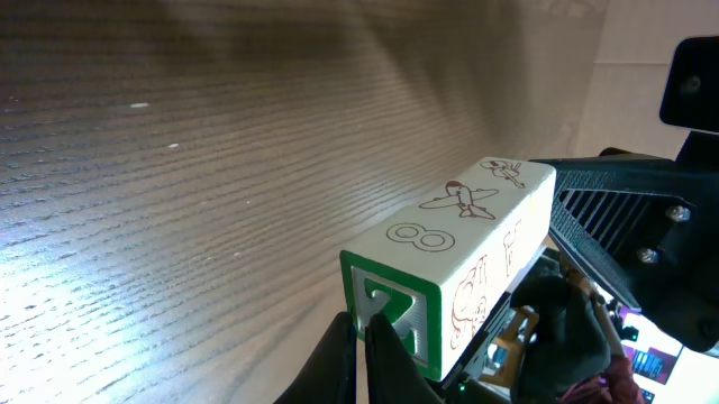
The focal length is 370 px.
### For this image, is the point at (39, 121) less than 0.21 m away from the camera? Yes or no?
Yes

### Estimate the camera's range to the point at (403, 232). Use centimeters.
10.1 cm

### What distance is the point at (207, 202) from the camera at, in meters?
0.151 m

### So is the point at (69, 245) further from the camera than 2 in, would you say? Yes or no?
Yes

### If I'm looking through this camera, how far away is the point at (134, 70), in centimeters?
11.9 cm

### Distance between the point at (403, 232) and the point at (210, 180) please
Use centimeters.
9.0 cm

